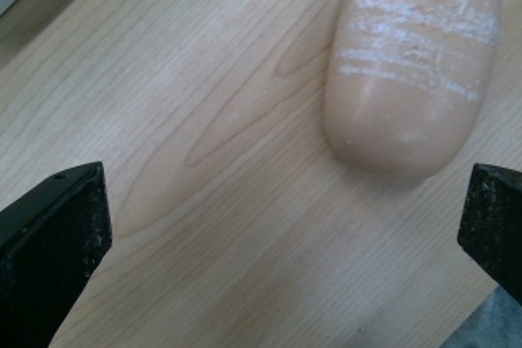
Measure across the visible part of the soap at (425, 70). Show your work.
Actual span ≈ 5.5 cm
Edge pixels: (330, 55), (487, 81)
Span in pixels = √((487 - 330)² + (81 - 55)²) = 159 px
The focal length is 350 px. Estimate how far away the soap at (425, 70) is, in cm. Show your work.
Distance = focal length · actual span / span in pixels = 350 · 5.5 / 159 = 12.1 cm
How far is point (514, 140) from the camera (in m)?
0.145
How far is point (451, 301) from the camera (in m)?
0.146
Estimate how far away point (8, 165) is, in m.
0.139
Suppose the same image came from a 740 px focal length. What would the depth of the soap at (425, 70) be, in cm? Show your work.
Distance = focal length · actual span / span in pixels = 740 · 5.5 / 159 = 25.6 cm
